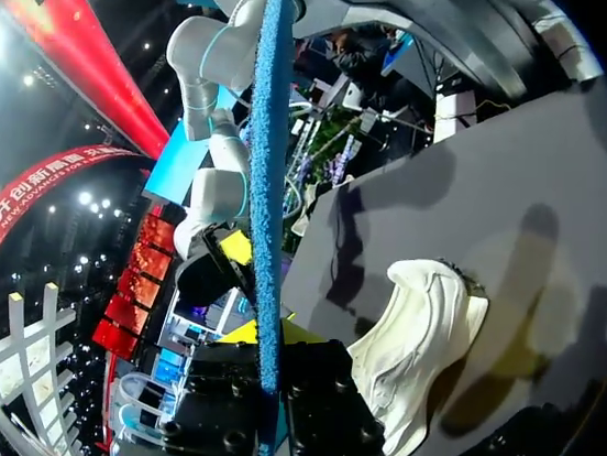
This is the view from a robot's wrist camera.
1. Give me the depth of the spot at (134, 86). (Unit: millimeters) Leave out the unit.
2984
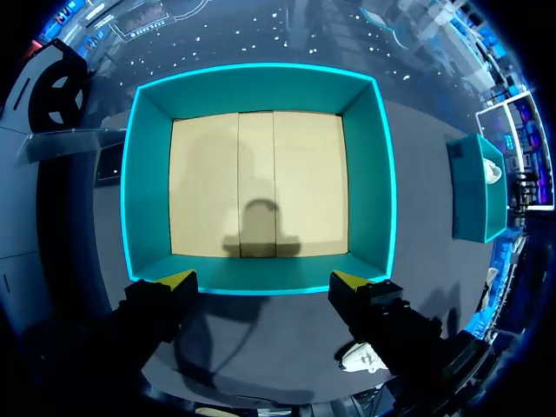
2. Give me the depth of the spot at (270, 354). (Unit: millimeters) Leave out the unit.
343
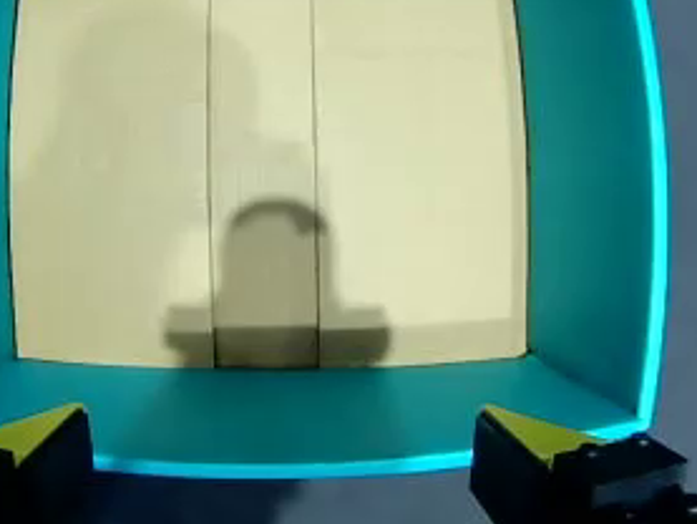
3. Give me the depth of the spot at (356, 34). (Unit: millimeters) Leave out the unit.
323
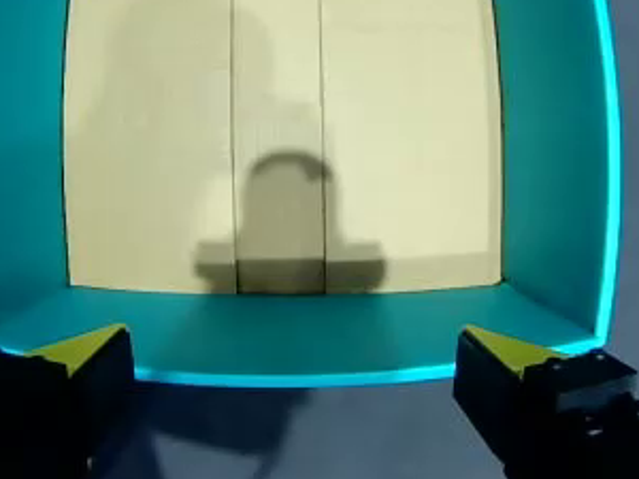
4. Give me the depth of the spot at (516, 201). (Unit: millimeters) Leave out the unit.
320
